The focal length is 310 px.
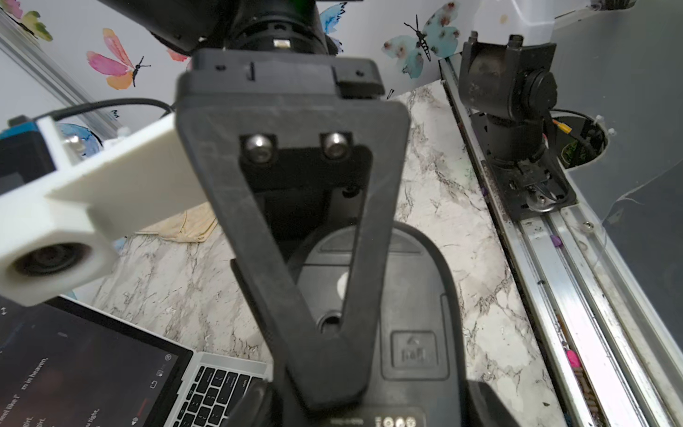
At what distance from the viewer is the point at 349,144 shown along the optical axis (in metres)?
0.09

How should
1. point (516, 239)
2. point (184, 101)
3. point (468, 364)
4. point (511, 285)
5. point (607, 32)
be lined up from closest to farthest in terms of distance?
point (184, 101) → point (468, 364) → point (511, 285) → point (516, 239) → point (607, 32)

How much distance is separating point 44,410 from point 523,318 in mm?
455

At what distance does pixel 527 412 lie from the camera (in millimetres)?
245

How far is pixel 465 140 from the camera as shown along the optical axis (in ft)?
1.58

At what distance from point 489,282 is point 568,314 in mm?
74

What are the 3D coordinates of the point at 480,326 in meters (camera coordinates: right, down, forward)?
(0.138, 0.105, 0.299)

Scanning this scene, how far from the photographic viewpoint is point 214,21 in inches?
5.17

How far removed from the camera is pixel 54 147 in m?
0.12

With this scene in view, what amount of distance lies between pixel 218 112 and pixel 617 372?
33.1cm

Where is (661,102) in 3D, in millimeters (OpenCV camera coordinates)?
(400, -130, 362)

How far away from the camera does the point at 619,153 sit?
345 mm

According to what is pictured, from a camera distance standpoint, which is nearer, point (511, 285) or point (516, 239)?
point (511, 285)

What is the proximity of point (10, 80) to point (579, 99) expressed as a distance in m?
0.93

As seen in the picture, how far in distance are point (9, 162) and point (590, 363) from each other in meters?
0.37

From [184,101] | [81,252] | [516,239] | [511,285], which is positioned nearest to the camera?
[184,101]

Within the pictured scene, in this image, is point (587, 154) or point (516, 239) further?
point (587, 154)

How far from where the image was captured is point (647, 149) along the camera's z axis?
33.4cm

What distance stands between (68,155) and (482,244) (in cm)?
35.2

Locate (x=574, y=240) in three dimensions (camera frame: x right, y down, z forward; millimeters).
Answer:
(244, 26, 309)

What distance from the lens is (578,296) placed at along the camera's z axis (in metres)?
0.28

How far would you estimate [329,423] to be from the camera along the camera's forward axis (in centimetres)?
7.6

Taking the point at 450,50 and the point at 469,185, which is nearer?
the point at 469,185
